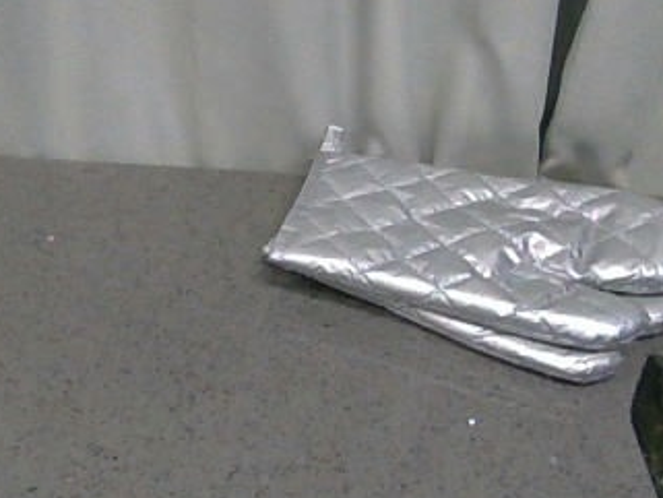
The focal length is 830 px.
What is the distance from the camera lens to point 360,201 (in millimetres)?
563

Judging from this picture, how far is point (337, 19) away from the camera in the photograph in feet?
1.950

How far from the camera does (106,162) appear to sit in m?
0.638

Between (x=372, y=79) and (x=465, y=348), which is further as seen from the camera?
(x=372, y=79)

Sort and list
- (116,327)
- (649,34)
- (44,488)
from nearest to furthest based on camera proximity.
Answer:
(44,488)
(116,327)
(649,34)

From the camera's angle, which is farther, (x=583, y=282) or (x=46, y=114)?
(x=46, y=114)

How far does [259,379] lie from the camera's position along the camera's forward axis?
1.527 feet

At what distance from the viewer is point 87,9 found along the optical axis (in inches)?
22.58

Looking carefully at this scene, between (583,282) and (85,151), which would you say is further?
(85,151)

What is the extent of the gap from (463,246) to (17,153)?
353 millimetres

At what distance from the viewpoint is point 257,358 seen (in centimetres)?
48.0

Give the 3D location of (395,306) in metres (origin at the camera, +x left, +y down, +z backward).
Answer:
(-0.037, 0.035, -0.515)

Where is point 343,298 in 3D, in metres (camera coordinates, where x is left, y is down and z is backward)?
(-0.007, 0.032, -0.537)

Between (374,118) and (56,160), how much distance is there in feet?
0.824

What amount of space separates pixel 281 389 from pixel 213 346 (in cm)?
5.1

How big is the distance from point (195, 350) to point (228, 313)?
0.041 meters

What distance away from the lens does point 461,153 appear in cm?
65.5

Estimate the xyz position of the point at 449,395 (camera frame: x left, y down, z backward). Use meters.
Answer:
(-0.064, 0.082, -0.479)

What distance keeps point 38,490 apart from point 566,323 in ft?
0.991

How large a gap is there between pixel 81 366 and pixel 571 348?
27.9cm

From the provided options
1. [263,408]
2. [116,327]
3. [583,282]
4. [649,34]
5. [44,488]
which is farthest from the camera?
[649,34]

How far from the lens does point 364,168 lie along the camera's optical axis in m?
0.596

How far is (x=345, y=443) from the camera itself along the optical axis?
0.437 meters
